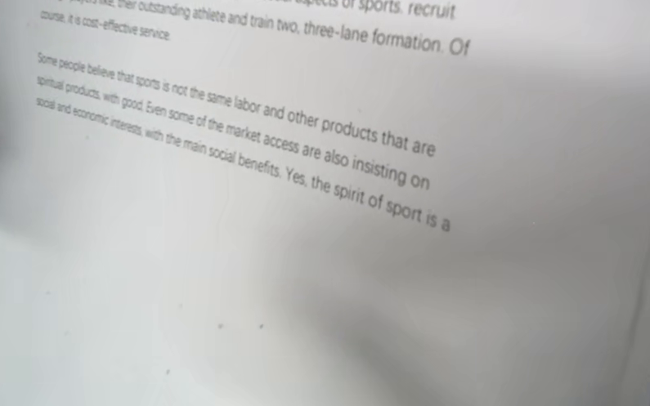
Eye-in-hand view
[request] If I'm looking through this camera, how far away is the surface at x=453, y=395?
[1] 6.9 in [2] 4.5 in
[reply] 2
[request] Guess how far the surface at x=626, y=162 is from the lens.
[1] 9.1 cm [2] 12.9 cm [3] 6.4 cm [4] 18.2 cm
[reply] 1
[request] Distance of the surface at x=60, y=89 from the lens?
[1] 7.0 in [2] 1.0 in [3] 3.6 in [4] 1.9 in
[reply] 1
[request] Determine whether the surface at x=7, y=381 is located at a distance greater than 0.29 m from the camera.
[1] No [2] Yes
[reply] 1
